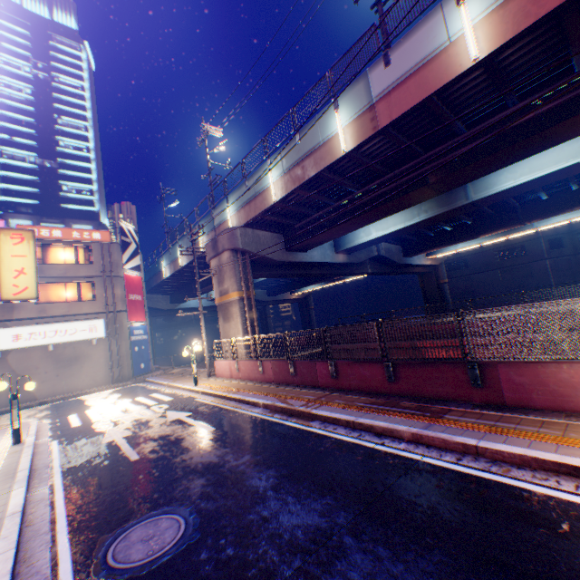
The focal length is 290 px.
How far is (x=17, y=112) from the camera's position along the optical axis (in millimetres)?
45094

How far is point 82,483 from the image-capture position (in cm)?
654

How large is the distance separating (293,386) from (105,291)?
19.6 metres

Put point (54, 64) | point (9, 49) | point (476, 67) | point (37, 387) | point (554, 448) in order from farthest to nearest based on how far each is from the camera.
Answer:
point (54, 64), point (9, 49), point (37, 387), point (476, 67), point (554, 448)

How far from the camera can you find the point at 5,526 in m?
4.85

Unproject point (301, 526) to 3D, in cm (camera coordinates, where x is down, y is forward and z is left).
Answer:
(333, 408, -16)

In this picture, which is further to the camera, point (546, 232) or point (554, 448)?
point (546, 232)

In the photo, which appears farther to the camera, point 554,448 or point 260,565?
point 554,448

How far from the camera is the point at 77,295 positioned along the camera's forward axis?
2320 cm

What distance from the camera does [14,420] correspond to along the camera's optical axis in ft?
32.4

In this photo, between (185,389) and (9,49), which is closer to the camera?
(185,389)

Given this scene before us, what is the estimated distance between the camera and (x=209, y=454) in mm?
7035

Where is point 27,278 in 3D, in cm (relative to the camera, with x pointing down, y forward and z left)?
(-52, 1330, 1203)

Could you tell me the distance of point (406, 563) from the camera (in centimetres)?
325

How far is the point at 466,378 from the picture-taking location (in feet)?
23.5

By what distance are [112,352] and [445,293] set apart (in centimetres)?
3830

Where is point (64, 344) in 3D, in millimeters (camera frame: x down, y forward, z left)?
(4103, 21703, 16854)

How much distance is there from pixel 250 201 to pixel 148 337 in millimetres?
17511

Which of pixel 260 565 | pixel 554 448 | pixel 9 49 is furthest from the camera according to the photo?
pixel 9 49

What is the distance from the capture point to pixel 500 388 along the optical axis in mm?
6617

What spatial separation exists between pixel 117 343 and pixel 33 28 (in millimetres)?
61373

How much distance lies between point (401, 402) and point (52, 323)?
24.5 metres

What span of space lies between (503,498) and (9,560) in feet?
22.6
